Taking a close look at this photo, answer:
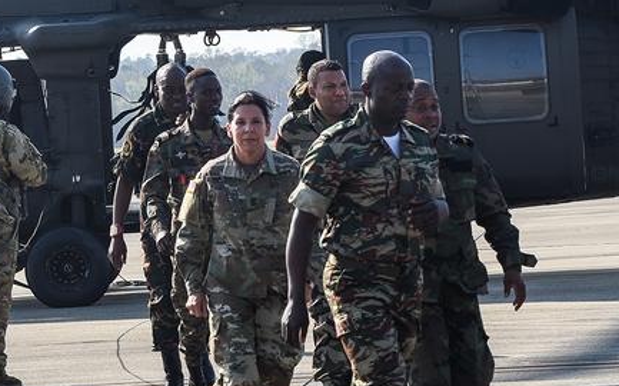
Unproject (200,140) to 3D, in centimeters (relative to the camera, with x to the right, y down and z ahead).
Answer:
(-61, -29, 1872)

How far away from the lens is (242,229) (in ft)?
48.5

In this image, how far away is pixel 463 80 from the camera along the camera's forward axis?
3039 cm

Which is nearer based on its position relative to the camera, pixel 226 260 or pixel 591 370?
pixel 226 260

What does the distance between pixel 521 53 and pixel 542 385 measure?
10720 millimetres

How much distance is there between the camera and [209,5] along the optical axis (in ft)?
99.6

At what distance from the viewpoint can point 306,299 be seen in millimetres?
13137

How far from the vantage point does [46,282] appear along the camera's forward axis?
3037 centimetres

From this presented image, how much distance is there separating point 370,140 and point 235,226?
182 centimetres

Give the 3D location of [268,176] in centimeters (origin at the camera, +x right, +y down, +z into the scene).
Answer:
(-19, -7, 1504)

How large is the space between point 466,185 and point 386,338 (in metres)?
1.87

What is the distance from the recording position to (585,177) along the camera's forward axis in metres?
30.4

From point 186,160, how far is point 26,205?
12800 millimetres

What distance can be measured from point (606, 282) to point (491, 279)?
314cm

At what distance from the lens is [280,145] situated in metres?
16.8

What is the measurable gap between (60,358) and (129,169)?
4.08 m

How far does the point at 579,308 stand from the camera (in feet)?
86.7

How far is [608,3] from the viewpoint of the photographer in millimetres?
29999

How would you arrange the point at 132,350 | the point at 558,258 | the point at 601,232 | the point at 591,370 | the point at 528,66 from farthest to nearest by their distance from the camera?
1. the point at 601,232
2. the point at 558,258
3. the point at 528,66
4. the point at 132,350
5. the point at 591,370

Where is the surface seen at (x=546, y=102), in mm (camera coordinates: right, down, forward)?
(2162, -827, 30198)

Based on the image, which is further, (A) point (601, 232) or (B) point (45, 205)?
(A) point (601, 232)

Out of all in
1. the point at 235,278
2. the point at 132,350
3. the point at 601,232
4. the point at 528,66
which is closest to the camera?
the point at 235,278

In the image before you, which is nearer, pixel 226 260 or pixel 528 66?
pixel 226 260
